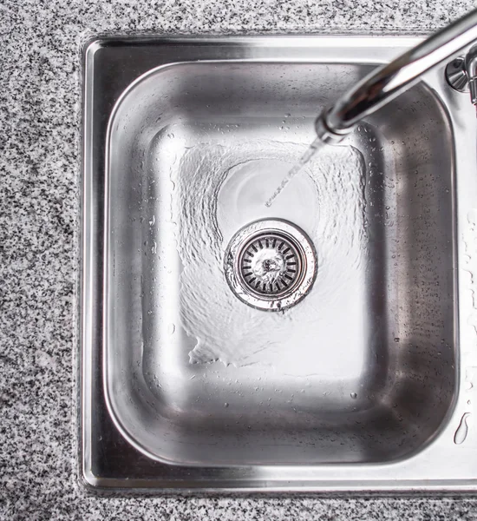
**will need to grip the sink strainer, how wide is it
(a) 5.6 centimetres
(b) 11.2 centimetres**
(b) 11.2 centimetres

